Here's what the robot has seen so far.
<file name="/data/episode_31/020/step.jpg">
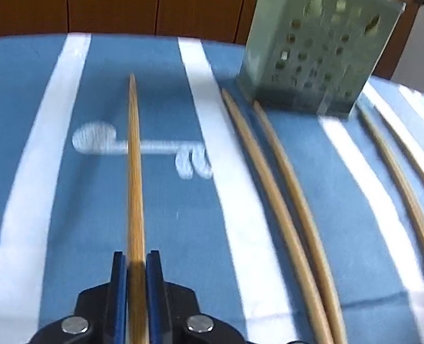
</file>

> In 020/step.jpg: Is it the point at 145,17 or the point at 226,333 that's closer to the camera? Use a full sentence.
Weighing the point at 145,17 against the point at 226,333 for camera distance, the nearer is the point at 226,333.
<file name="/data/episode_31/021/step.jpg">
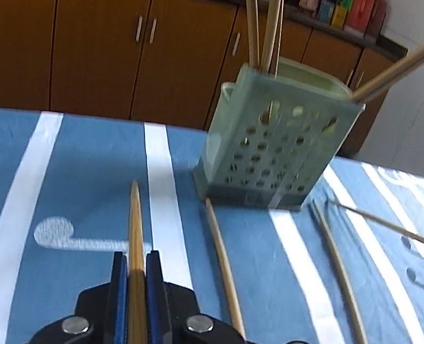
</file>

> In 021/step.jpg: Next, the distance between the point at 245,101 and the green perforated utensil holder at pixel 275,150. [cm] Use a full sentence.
The point at 245,101 and the green perforated utensil holder at pixel 275,150 are 6.6 cm apart.
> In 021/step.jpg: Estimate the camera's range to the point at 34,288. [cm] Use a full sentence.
Relative to the camera, the point at 34,288 sits at a depth of 19.3 cm.
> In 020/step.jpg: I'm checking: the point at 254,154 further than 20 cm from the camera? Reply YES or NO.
YES
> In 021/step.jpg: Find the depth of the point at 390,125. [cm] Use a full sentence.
The depth of the point at 390,125 is 187.5 cm.
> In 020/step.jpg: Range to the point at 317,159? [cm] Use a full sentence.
The point at 317,159 is at a depth of 27.5 cm.
